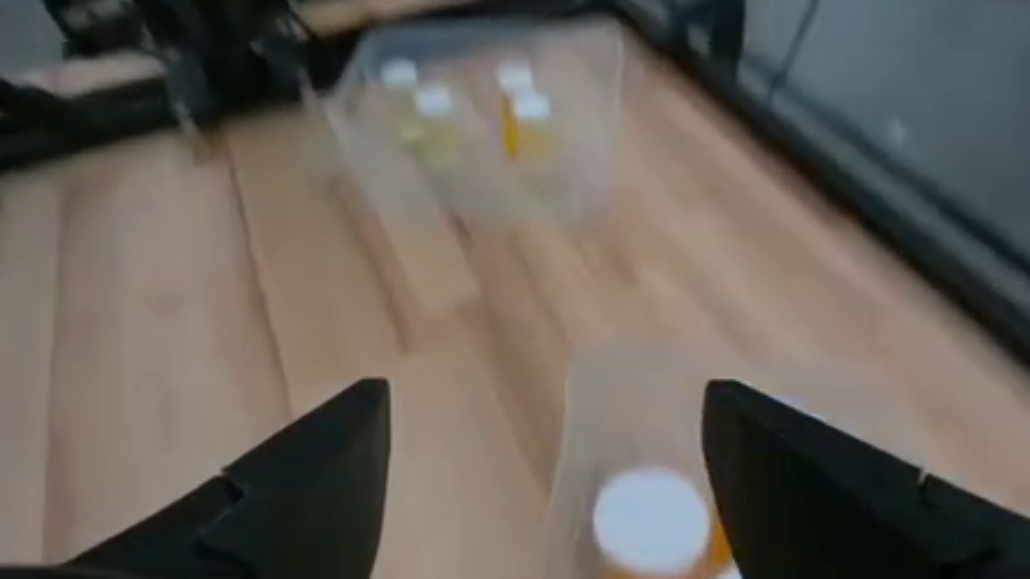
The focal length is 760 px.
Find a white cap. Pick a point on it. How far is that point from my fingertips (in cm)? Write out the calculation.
Where the fingertips would meet: at (559, 407), depth ≈ 10.9 cm
White cap: at (654, 522), depth ≈ 29.5 cm
Forward = object depth − fingertip depth = 29.5 − 10.9 = 18.6 cm
Right of the fingertips ≈ 5.5 cm
Down from the fingertips ≈ 7.7 cm
Distance = √(forward² + right² + down²) = √(18.6² + 5.5² + 7.7²) = 20.9 cm
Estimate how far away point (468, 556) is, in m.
0.36
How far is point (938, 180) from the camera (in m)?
1.94
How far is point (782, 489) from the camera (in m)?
0.08
